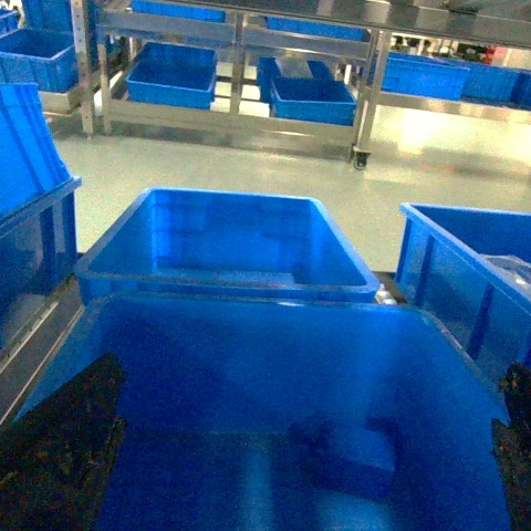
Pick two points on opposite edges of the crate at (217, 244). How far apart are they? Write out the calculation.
Actual size ≈ 32.9 cm
Edges: (93, 245), (351, 244)
Size in pixels = √((351 − 93)² + (245 − 244)²) = 258 px
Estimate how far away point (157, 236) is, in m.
0.848
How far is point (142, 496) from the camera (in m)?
0.401
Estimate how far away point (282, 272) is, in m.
0.897
